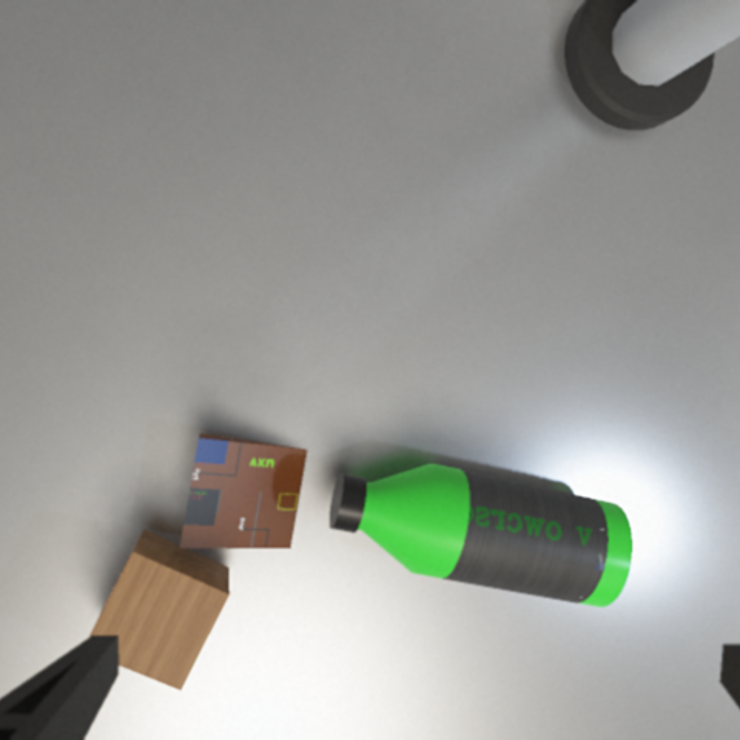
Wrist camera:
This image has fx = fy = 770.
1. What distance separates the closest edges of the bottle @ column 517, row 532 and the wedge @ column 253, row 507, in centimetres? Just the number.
2.2
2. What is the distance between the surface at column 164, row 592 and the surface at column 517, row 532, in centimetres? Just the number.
18.0
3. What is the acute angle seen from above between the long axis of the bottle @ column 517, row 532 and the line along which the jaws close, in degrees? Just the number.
12
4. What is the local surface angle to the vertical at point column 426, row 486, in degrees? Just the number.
36
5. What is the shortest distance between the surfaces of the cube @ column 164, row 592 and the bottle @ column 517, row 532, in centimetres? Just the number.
5.9
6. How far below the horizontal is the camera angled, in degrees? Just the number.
79
